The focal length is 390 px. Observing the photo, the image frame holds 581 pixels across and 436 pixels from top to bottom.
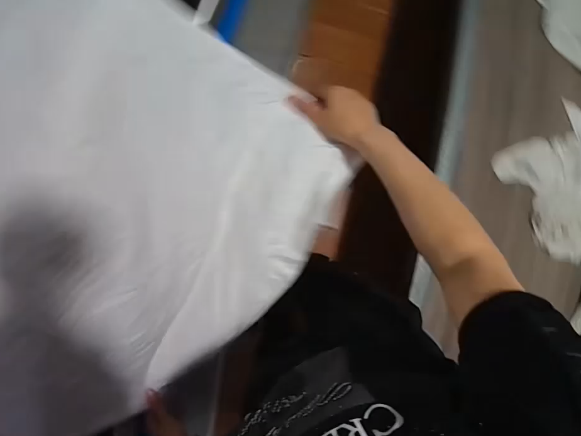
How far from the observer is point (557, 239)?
0.794 metres

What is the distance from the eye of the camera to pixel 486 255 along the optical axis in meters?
0.339

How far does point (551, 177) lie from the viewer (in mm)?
798

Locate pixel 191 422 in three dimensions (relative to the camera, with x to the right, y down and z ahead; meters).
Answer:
(-0.175, 0.336, 0.571)

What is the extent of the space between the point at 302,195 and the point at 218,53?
21.8 centimetres

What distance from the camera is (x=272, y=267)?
530 mm

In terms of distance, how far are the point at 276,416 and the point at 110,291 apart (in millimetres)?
233

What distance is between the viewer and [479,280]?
1.093ft

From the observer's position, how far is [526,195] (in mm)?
811

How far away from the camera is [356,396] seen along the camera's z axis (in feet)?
0.863

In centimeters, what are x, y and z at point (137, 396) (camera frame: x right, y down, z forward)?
(-23.3, 25.3, 49.5)

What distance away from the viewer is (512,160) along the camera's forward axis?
806mm

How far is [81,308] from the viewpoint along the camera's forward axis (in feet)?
1.199

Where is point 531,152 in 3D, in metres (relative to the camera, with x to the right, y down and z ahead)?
(0.574, -0.174, 0.800)
